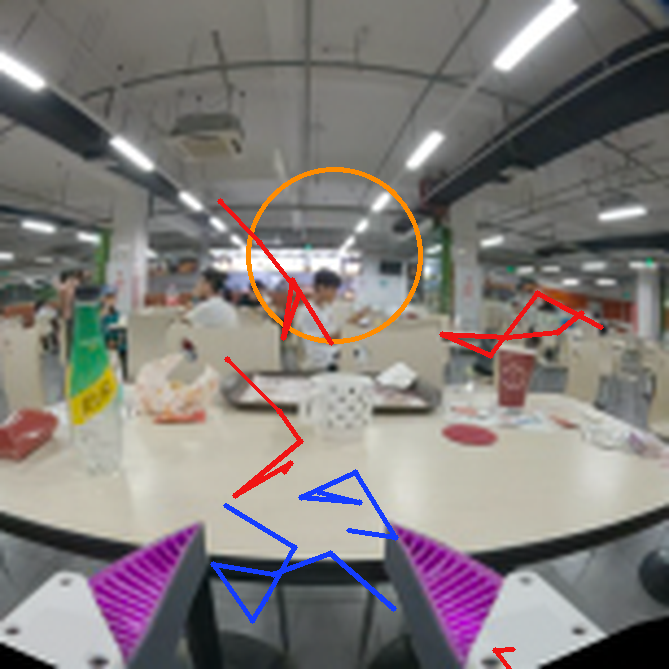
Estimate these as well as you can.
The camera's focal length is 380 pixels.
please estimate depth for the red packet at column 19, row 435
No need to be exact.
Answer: approx. 345 millimeters
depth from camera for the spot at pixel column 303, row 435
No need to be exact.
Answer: approx. 534 millimeters
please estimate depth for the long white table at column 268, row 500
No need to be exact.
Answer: approx. 338 millimeters
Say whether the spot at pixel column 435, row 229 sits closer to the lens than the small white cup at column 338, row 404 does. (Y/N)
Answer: N
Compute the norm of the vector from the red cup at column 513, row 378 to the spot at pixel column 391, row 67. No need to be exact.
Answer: approx. 3917 millimeters
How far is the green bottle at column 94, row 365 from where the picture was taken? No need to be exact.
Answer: approx. 346 millimeters
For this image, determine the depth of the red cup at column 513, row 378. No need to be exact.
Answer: approx. 730 millimeters
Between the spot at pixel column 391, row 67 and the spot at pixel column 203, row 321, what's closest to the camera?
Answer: the spot at pixel column 203, row 321
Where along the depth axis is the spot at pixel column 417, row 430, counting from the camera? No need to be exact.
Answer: approx. 576 millimeters
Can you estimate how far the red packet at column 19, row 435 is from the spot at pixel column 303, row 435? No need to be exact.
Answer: approx. 400 millimeters
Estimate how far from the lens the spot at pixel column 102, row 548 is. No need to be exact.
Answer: approx. 237 millimeters
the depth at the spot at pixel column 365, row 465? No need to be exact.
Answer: approx. 436 millimeters
